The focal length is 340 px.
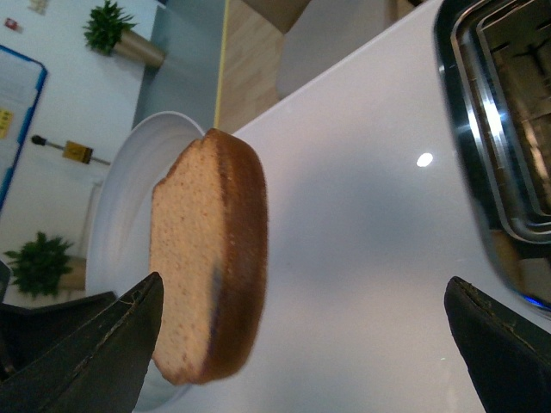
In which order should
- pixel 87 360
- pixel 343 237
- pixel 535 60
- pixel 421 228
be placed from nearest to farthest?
pixel 87 360
pixel 535 60
pixel 421 228
pixel 343 237

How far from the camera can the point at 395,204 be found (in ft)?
1.489

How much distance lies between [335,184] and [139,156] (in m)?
0.319

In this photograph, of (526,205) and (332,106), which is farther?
(332,106)

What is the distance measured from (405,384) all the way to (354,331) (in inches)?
3.40

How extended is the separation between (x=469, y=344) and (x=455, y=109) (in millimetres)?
182

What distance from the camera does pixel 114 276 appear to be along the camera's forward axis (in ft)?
1.008

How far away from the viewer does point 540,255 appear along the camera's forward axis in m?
0.169

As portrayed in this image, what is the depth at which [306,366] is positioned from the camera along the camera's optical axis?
48.7cm

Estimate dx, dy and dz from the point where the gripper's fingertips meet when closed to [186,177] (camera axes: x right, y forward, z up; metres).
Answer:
(-0.058, 0.092, 0.041)

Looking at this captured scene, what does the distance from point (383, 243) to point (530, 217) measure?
0.915 feet

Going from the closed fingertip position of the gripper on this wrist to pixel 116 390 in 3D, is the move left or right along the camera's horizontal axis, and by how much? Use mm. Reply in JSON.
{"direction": "left", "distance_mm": 44}

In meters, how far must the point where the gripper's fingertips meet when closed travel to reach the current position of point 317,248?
0.439

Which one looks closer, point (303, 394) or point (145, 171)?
point (145, 171)

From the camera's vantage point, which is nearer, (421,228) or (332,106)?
(421,228)

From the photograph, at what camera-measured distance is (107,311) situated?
0.269ft

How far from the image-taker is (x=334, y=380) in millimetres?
448

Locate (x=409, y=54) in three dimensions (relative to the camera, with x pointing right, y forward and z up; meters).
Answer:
(0.198, 0.502, 0.230)

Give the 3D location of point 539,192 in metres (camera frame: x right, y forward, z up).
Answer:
(0.140, 0.180, 0.010)

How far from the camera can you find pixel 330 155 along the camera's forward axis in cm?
56.8

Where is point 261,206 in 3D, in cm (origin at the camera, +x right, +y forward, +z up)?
(-0.6, 14.4, 0.2)

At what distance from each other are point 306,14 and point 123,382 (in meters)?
1.379

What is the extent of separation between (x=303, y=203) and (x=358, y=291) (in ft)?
0.602

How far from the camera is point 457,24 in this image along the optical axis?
0.777 feet

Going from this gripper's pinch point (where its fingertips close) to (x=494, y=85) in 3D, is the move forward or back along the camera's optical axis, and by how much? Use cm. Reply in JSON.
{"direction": "forward", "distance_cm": 11.2}

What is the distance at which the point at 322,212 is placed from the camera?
0.546m

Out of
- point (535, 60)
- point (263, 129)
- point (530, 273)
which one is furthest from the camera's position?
point (263, 129)
